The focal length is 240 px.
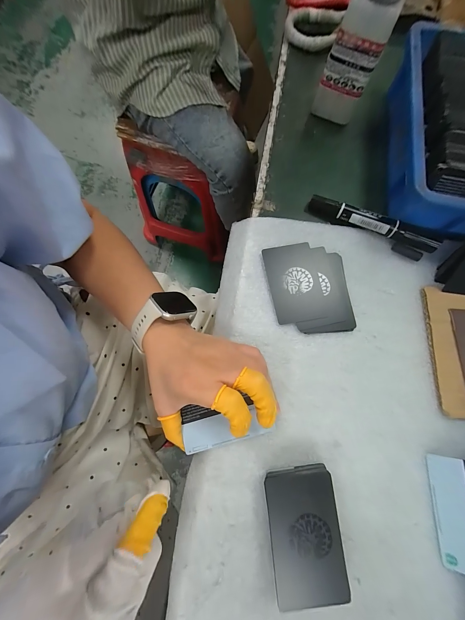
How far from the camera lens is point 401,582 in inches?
7.91

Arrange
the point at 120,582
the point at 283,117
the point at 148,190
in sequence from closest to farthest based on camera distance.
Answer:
the point at 120,582
the point at 283,117
the point at 148,190

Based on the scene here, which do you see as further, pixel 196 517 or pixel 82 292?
pixel 82 292

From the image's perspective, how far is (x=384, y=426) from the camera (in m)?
0.23

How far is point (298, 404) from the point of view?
0.23 metres

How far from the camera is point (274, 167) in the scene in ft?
0.97

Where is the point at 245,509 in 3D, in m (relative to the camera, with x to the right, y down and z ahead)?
(0.012, 0.173, 0.210)

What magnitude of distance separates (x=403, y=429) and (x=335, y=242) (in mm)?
198

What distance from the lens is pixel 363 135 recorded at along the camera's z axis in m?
0.30

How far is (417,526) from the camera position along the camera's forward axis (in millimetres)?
211

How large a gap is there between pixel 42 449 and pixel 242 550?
0.641ft

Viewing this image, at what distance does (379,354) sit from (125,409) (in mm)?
358

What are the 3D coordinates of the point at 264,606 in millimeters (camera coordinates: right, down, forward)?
(25, 237, 194)

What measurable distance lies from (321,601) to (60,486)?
0.34 meters

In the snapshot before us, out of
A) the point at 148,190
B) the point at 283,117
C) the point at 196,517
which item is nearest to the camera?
the point at 196,517

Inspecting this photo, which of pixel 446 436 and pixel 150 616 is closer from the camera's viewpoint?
pixel 446 436

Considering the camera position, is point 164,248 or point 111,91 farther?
point 164,248

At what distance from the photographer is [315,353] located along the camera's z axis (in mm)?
245

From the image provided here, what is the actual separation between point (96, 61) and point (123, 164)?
806 mm

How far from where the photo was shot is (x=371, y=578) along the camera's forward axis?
7.93 inches

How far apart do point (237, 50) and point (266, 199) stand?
601 mm

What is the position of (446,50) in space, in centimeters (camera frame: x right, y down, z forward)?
(23.8, -28.8, 26.9)

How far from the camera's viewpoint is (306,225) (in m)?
0.28
